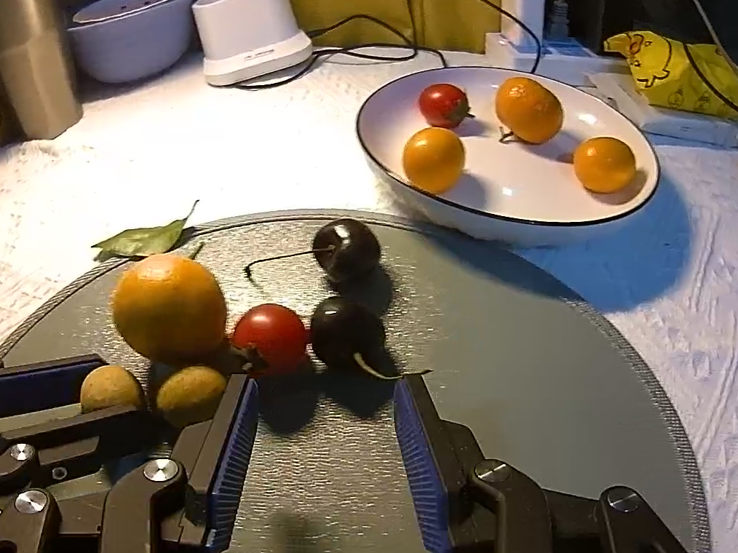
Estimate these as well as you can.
Planning a pinch grasp on the red tomato at (272,329): how wide is it?
=> 2.6 cm or so.
Of the red tomato at (272,329) and the white plate at (519,194), which has the smaller depth?
=> The red tomato is closer to the camera.
Could you tell me how far apart the orange at (167,300) and the red tomato at (272,329) really are?
=> Somewhere around 3.7 cm.
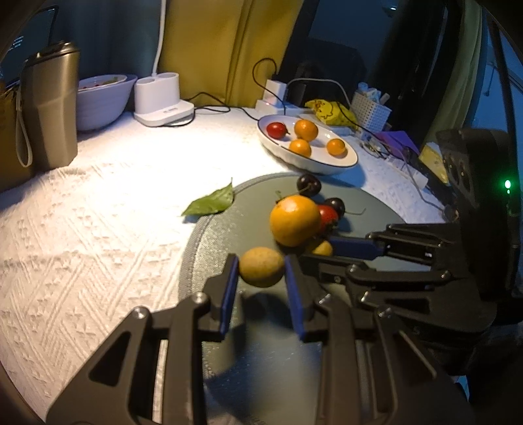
Planning a pinch grasp on the orange at (295,220): how wide is it?
=> 4.2 cm or so.
Of the green leaf and the orange at (295,220), which has the smaller depth?
=> The orange is closer to the camera.
Could you tell me how far apart the green leaf at (220,199) and the orange at (295,220) really are?
=> Somewhere around 8.0 cm.
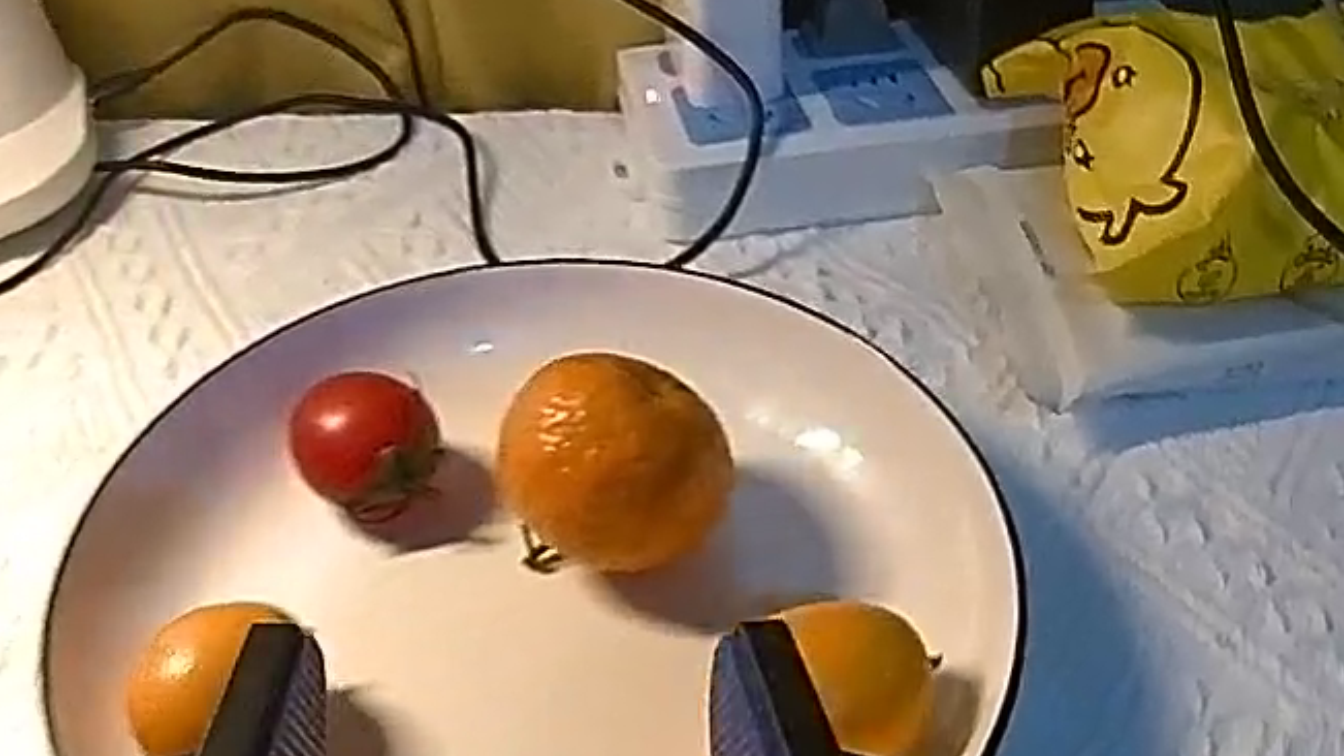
Planning a pinch grasp on the tomato at (366,438): how wide is it?
=> 3.1 cm or so.
Could you tell me how far apart the tomato at (366,438) and the orange at (618,467) really are?
=> Somewhere around 5.6 cm.
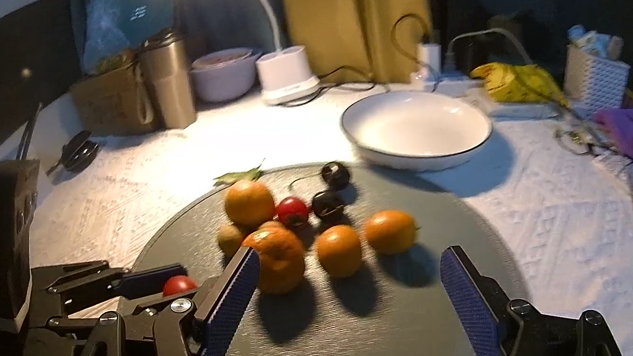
Planning a pinch grasp on the smaller orange fruit at (339,244): how wide is it?
=> 2.9 cm or so.
Could you tell me how far apart the white cloth at (562,217) and the smaller orange fruit at (339,244) really are?
=> Somewhere around 20.5 cm.
